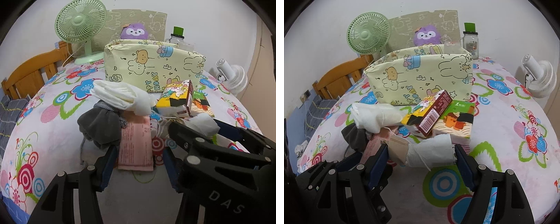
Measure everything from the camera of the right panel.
I'd like to know which is nearer the camera: the spot at (x=502, y=98) or the spot at (x=433, y=56). Format: JSON -> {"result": "spot at (x=433, y=56)"}
depth check: the yellow cloth bin at (x=420, y=79) vs the spot at (x=438, y=42), which is farther
Format: JSON -> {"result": "spot at (x=438, y=42)"}
In terms of distance from the camera, does the flowered bedsheet at (x=508, y=137) exceed the spot at (x=342, y=103)? Format: JSON -> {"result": false}
